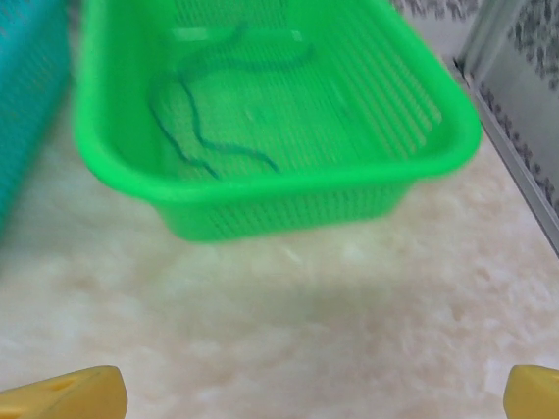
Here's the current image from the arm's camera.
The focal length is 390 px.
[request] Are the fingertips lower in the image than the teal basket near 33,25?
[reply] Yes.
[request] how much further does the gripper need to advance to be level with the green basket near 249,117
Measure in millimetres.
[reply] Approx. 336mm.
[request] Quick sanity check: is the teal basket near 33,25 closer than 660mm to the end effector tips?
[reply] Yes.
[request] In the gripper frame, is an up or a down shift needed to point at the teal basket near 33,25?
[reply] Up.
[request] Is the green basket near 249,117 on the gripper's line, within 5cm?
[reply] No.
